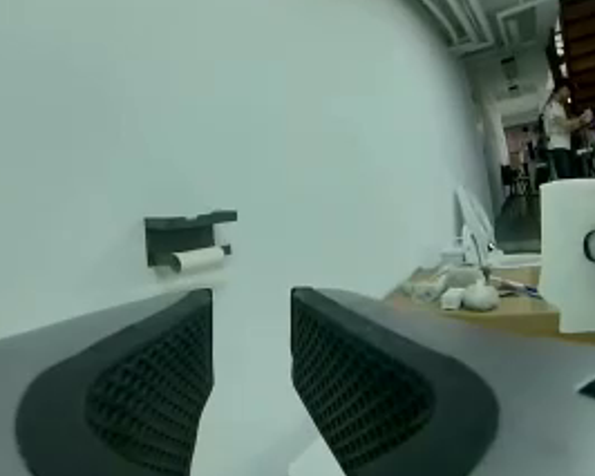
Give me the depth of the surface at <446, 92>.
274.6 centimetres
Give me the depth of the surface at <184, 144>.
69.8 centimetres
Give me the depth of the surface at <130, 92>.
58.4 centimetres
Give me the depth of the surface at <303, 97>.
104.9 centimetres
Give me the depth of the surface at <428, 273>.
179.2 centimetres
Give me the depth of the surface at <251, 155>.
86.6 centimetres
